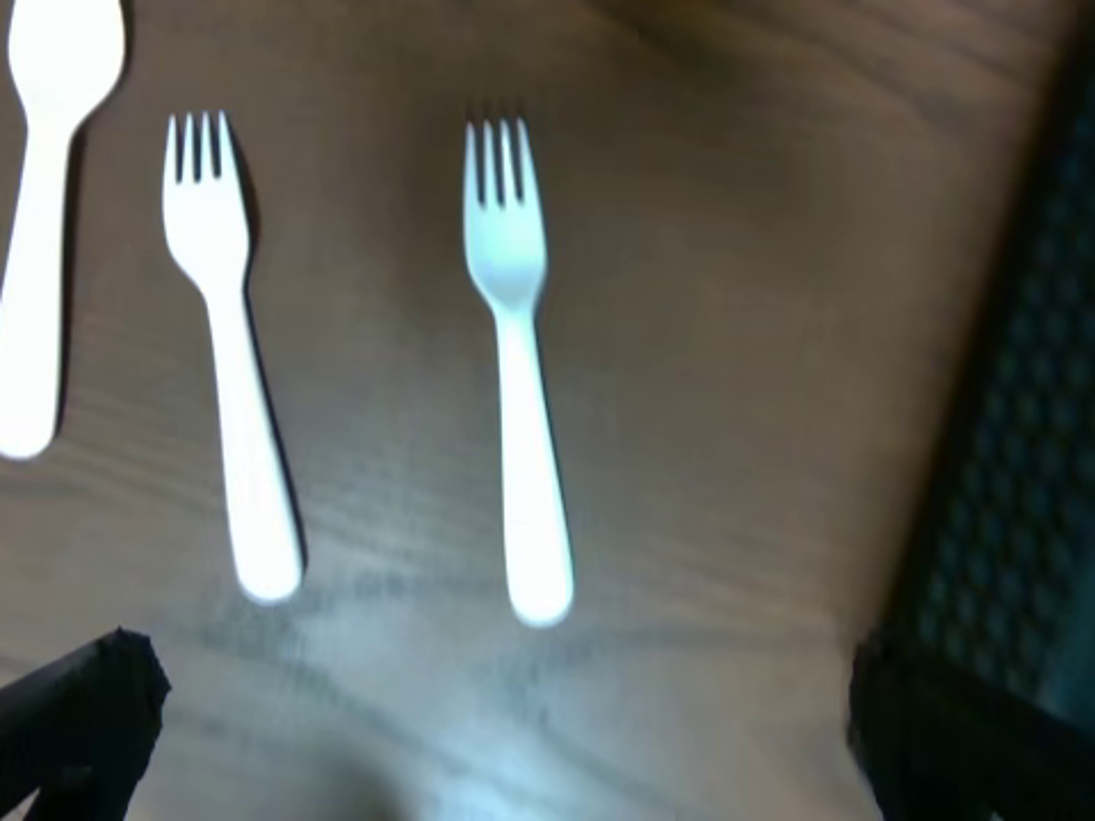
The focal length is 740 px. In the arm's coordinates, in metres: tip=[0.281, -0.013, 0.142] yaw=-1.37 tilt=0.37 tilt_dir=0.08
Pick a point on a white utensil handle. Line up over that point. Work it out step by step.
White utensil handle: at (534, 527)
Spot straight below the gripper: (475, 470)
Offset right in the image ≈ 0.020 m
Offset up in the image ≈ -0.019 m
Image right, in the arm's axes = (cos(yaw), sin(yaw)) = (cos(-1.37), sin(-1.37)) = (0.199, -0.980)
Image up, in the arm's axes = (-sin(yaw), cos(yaw)) = (0.980, 0.199)
Move = offset right * image right + offset up * image up = 0.020 * (0.199, -0.980) + (-0.019) * (0.980, 0.199) = (-0.015, -0.023) m
New position = tip + move = (0.281, -0.013) + (-0.015, -0.023) = (0.266, -0.036) m
Distance to move = sqrt((-0.015)^2 + (-0.023)^2) = 0.027 m
Already lined up (within 0.02 m)? 0.027 >= 0.02, so no
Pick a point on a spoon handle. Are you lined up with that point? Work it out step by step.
Spoon handle: at (23, 372)
Spot straight below the gripper: (475, 470)
Offset right in the image ≈ -0.147 m
Offset up in the image ≈ 0.032 m
Image right, in the arm's axes = (cos(yaw), sin(yaw)) = (cos(-1.37), sin(-1.37)) = (0.199, -0.980)
Image up, in the arm's axes = (-sin(yaw), cos(yaw)) = (0.980, 0.199)
Move = offset right * image right + offset up * image up = -0.147 * (0.199, -0.980) + 0.032 * (0.980, 0.199) = (0.002, 0.150) m
New position = tip + move = (0.281, -0.013) + (0.002, 0.150) = (0.283, 0.137) m
Distance to move = sqrt(0.002^2 + 0.150^2) = 0.150 m
Lined up (within 0.02 m)? 0.150 >= 0.02, so no
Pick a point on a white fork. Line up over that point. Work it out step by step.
White fork: at (206, 226)
Spot straight below the gripper: (475, 470)
Offset right in the image ≈ -0.085 m
Offset up in the image ≈ 0.078 m
Image right, in the arm's axes = (cos(yaw), sin(yaw)) = (cos(-1.37), sin(-1.37)) = (0.199, -0.980)
Image up, in the arm's axes = (-sin(yaw), cos(yaw)) = (0.980, 0.199)
Move = offset right * image right + offset up * image up = -0.085 * (0.199, -0.980) + 0.078 * (0.980, 0.199) = (0.060, 0.099) m
New position = tip + move = (0.281, -0.013) + (0.060, 0.099) = (0.341, 0.086) m
Distance to move = sqrt(0.060^2 + 0.099^2) = 0.116 m
Already lined up (within 0.02 m)? 0.116 >= 0.02, so no
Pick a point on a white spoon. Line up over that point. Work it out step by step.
White spoon: at (65, 46)
Spot straight below the gripper: (475, 470)
Offset right in the image ≈ -0.127 m
Offset up in the image ≈ 0.132 m
Image right, in the arm's axes = (cos(yaw), sin(yaw)) = (cos(-1.37), sin(-1.37)) = (0.199, -0.980)
Image up, in the arm's axes = (-sin(yaw), cos(yaw)) = (0.980, 0.199)
Move = offset right * image right + offset up * image up = -0.127 * (0.199, -0.980) + 0.132 * (0.980, 0.199) = (0.104, 0.151) m
New position = tip + move = (0.281, -0.013) + (0.104, 0.151) = (0.385, 0.138) m
Distance to move = sqrt(0.104^2 + 0.151^2) = 0.183 m
Already lined up (within 0.02 m)? 0.183 >= 0.02, so no
